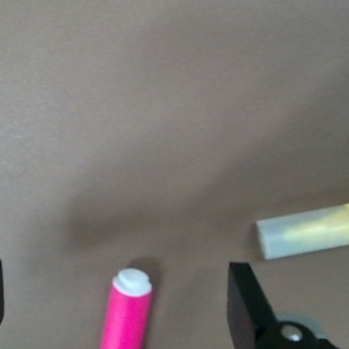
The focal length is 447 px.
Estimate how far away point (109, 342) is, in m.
0.18
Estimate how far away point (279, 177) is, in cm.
18.1
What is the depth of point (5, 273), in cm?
18.7
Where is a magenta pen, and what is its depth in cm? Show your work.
Pixel: (126, 332)
Edge pixels: (103, 327), (145, 335)
Span in pixels = √((145 − 103)² + (335 − 327)²) = 43 px
Actual span ≈ 1.7 cm
Distance from the camera = focal length × actual span / span in pixels = 447 × 1.7 / 43 = 17.7 cm
